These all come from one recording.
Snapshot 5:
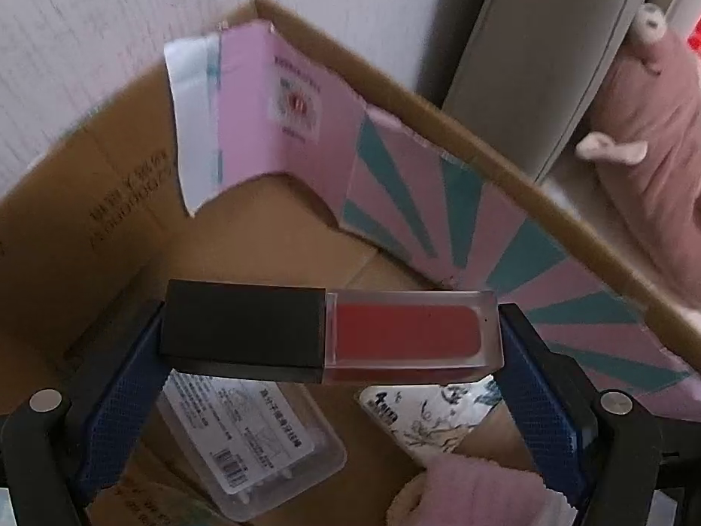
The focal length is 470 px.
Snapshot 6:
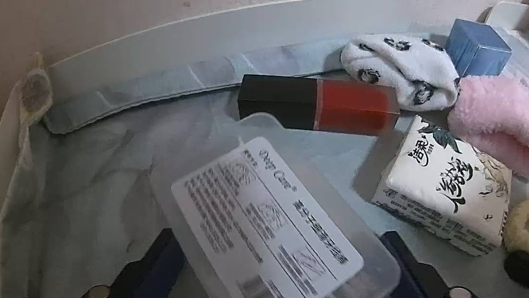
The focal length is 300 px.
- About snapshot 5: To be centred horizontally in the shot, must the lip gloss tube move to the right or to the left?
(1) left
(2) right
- (2)
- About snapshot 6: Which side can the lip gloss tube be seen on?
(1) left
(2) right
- (2)
